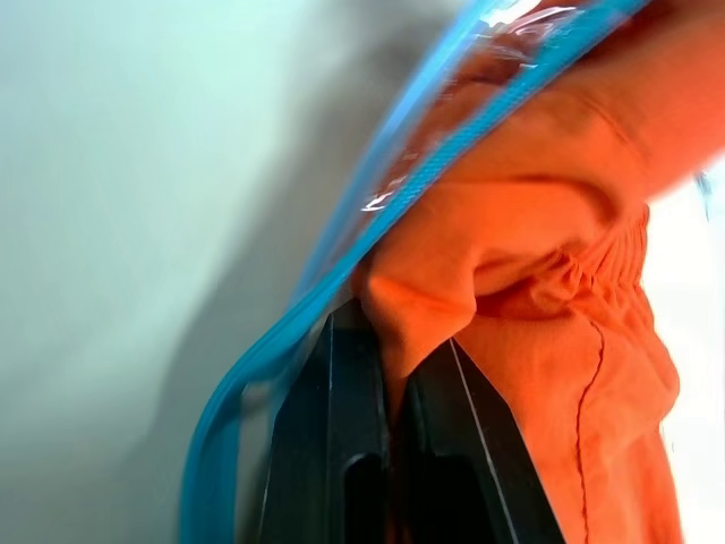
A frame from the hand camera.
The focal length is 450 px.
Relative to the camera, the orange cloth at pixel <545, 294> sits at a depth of 9.4 cm.
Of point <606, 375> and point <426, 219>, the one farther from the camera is point <606, 375>.
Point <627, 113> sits 7.9 cm from the camera.
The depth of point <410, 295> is 6.9 cm.
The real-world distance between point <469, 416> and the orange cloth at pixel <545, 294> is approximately 4.2 cm.
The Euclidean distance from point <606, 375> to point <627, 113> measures 6.2 cm.
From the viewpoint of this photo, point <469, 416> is 6.4 cm away.
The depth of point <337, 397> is 6.2 cm.
